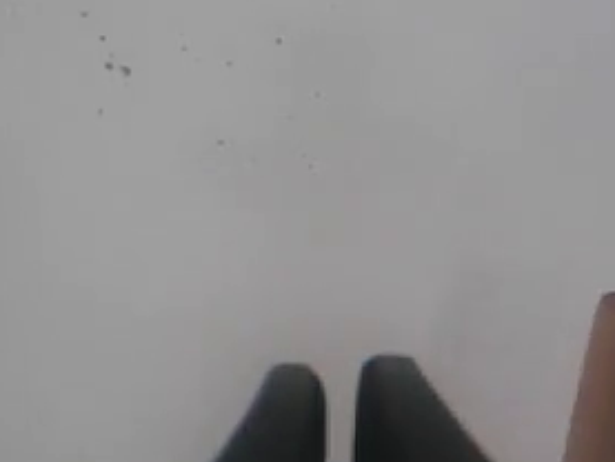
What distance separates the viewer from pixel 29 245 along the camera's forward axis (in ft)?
2.12

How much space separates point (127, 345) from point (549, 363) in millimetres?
294

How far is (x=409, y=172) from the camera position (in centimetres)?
68.9

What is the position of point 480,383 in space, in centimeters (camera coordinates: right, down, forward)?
(12.0, 10.5, 75.7)

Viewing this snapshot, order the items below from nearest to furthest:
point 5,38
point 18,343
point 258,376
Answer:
point 5,38 → point 18,343 → point 258,376

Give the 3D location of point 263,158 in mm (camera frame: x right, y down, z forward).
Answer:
(-27, -44, 662)

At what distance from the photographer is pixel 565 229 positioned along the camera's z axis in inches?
28.81

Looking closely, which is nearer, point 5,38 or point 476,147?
point 5,38

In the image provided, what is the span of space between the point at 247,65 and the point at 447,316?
0.22 meters

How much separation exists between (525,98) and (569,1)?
6.6 centimetres

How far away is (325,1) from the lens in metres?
0.64

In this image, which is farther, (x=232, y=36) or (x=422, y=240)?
(x=422, y=240)

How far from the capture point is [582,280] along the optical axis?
0.75 metres

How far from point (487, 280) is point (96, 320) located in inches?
10.11

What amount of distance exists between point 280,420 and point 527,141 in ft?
2.05

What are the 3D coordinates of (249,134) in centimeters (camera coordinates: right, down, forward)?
(-3.5, -5.8, 65.6)

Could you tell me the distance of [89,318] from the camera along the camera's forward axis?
669 millimetres

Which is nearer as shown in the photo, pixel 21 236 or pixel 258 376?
pixel 21 236

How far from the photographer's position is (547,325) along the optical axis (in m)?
0.75

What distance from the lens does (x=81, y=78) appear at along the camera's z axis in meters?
0.62

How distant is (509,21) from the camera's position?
67.2 centimetres

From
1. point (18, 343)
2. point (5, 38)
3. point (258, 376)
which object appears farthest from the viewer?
point (258, 376)

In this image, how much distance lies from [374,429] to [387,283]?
0.61 m
